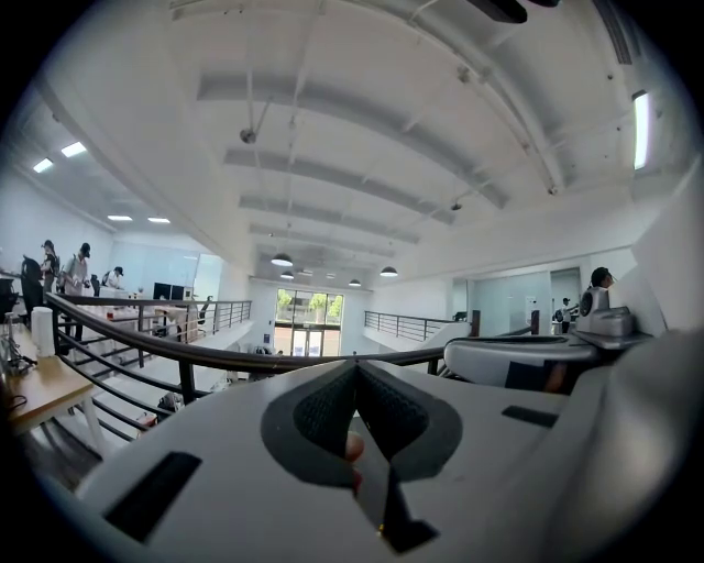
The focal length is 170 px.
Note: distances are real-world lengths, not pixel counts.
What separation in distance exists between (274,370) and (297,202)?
168.75 inches

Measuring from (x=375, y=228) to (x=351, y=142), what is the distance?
2.96 meters

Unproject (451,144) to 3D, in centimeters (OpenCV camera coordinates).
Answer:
(158.7, -221.9, 208.1)

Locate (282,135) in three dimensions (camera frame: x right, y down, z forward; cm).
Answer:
(-118.7, -232.6, 208.6)

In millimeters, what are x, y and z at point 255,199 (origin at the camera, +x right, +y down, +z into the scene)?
(-2652, -2113, 3821)

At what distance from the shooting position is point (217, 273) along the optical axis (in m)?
4.19

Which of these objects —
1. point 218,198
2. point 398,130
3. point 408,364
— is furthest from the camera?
point 218,198

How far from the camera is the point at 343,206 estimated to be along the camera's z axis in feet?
13.64

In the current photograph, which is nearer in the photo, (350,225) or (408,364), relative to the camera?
(408,364)

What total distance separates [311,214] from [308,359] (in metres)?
4.37

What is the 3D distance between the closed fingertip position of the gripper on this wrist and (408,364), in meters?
0.95

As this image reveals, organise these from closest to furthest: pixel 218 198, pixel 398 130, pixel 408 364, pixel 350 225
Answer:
pixel 408 364, pixel 398 130, pixel 218 198, pixel 350 225

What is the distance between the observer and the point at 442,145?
2141 millimetres

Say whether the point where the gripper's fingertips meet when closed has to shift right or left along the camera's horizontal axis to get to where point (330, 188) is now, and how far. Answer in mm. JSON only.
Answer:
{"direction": "left", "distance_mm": 567}

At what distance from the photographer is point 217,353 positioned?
0.57 meters

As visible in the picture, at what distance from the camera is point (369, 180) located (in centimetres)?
327.9

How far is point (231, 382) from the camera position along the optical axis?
467.3cm

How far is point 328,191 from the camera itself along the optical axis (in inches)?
141.23

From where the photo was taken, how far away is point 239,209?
3848 mm

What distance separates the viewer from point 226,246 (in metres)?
3.71

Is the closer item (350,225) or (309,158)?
(309,158)

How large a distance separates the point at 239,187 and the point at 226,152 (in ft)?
3.58

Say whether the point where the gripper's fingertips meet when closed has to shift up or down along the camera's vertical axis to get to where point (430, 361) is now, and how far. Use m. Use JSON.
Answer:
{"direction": "down", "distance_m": 0.484}

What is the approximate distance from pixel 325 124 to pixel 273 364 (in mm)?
2979

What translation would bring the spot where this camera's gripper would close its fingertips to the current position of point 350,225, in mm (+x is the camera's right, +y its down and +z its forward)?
(-155, -1619, 4700)

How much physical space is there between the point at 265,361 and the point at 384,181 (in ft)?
12.27

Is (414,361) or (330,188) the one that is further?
(330,188)
